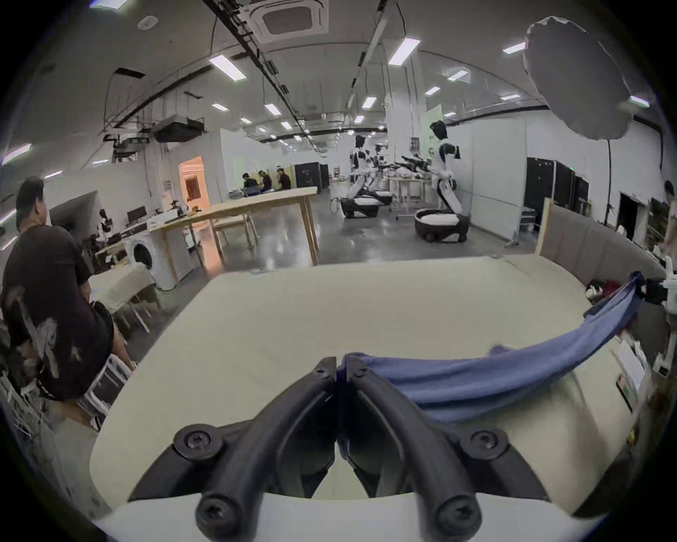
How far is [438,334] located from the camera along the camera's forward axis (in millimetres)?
505

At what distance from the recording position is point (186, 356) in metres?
0.469

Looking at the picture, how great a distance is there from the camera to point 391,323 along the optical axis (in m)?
0.571

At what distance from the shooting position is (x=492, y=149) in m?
1.960

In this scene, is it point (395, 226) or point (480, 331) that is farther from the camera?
point (395, 226)

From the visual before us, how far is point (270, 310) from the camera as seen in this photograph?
674 millimetres

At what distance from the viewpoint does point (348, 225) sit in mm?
3369

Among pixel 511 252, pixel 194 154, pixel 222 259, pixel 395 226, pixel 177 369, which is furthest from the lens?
pixel 194 154

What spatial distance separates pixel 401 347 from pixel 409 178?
3.629 metres

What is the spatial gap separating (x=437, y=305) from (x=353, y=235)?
2.346 m

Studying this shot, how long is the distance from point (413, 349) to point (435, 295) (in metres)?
0.277

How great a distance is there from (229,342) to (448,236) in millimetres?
2490

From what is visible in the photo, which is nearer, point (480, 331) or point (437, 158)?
point (480, 331)

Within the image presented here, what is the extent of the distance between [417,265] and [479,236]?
2.360 m

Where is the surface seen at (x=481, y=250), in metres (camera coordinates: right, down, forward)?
(1.712, -0.254, 2.018)

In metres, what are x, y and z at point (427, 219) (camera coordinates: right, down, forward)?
(1.101, -0.653, 2.285)

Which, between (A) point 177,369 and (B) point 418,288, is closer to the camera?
(A) point 177,369

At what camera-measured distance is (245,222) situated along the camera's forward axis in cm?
254.8

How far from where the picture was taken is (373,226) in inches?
124.85

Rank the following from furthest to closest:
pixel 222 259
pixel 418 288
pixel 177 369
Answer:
pixel 222 259 > pixel 418 288 > pixel 177 369

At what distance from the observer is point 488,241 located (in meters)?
2.255

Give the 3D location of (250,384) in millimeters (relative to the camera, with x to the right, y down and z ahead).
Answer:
(-213, 272, 403)

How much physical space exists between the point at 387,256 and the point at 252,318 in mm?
1722
